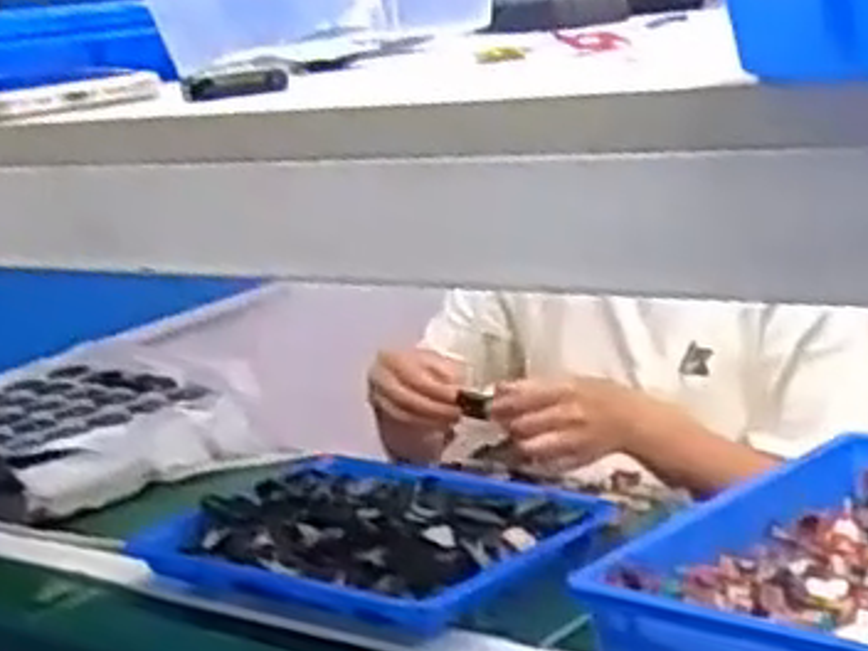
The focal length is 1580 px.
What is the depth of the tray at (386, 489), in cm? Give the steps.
Edge pixels: (129, 553), (608, 512)
True size: about 38.4 cm
Size in pixels = sqrt((608 - 129)^2 + (553 - 512)^2) = 481 px
Distance from the camera = focal length * true size / size in pixels = 1580 * 38.4 / 481 = 126.1 cm
